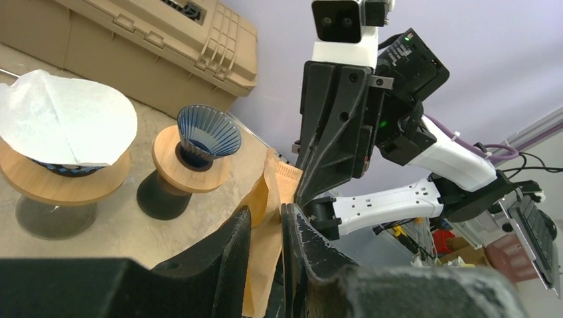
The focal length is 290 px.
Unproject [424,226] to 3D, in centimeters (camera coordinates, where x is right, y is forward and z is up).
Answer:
(53.3, 109.1, -25.2)

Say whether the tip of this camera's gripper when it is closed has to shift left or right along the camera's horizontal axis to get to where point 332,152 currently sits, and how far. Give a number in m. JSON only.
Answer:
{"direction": "right", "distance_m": 0.046}

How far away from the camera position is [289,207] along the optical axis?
133 mm

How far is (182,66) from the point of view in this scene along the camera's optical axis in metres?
0.528

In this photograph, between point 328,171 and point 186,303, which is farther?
point 328,171

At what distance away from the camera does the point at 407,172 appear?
2.638ft

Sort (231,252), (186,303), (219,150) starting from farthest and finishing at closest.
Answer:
(219,150) > (231,252) > (186,303)

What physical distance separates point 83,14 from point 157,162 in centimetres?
28.5

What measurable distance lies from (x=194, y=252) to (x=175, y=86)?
0.560 m

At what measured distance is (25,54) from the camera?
0.518m

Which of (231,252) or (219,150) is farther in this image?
(219,150)

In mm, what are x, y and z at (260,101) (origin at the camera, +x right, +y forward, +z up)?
(-72, 812, 170)

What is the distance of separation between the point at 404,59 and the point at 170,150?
32.8 cm

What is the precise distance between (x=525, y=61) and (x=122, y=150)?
2.525 feet

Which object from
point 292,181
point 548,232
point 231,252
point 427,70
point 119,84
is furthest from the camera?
point 548,232

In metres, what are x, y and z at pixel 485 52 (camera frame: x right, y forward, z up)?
(0.433, 0.611, 0.236)

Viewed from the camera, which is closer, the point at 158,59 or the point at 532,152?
the point at 158,59

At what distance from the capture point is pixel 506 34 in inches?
22.98

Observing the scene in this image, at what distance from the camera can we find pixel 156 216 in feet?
1.605

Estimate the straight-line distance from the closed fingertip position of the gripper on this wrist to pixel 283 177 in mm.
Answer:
55

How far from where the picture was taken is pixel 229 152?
419 mm

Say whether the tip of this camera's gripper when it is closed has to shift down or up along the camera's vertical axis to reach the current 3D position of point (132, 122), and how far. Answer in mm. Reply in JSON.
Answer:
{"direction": "up", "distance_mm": 65}

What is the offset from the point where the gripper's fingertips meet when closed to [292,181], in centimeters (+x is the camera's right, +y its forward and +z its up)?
(1.3, 6.3, 0.9)

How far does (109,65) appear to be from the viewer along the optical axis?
0.538 meters

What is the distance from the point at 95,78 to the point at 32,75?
0.338 m

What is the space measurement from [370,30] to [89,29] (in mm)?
481

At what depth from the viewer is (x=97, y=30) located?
479 millimetres
